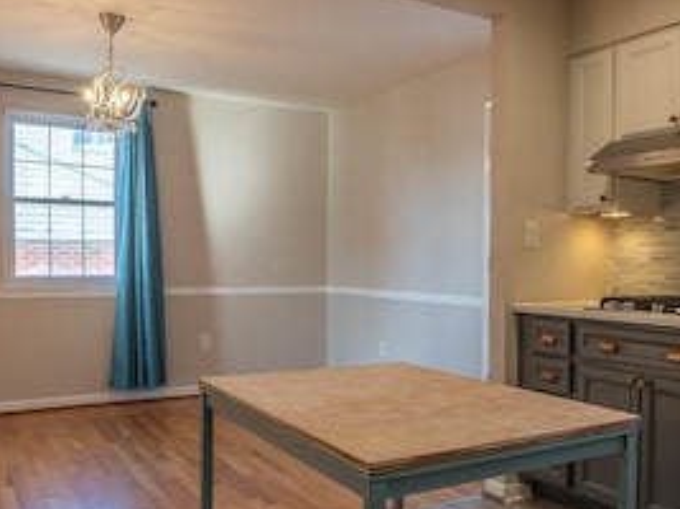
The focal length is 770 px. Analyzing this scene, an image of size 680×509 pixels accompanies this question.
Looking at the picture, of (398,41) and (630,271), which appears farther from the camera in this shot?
(398,41)

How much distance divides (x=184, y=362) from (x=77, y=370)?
29.5 inches

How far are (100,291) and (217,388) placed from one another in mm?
4266

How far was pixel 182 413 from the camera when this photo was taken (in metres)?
5.88

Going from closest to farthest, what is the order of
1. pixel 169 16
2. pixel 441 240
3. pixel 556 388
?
pixel 556 388
pixel 169 16
pixel 441 240

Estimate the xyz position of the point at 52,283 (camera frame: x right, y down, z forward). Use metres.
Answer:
(-1.97, 0.23, 6.16)

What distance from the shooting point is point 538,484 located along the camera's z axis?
11.1ft

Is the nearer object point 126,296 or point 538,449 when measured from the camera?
point 538,449

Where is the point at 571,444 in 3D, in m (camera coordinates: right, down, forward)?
(0.49, 0.41, 1.57)

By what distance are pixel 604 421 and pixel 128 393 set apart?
518 centimetres

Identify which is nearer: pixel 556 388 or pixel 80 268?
pixel 556 388

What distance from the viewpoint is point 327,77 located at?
573 cm

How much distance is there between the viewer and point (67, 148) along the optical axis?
625cm

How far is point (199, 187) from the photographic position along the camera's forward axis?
21.6ft

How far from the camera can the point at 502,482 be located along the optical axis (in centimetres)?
339

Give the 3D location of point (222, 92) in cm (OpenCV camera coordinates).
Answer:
(-84, -125, 649)

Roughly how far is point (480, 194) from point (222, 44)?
178 cm

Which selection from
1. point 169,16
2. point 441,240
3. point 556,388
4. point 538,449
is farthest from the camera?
point 441,240

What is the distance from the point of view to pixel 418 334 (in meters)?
5.65

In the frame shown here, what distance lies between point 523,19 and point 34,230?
4.04 m

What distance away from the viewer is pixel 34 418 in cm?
586

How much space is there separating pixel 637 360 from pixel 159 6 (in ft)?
9.83

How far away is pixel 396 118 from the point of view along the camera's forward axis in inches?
234
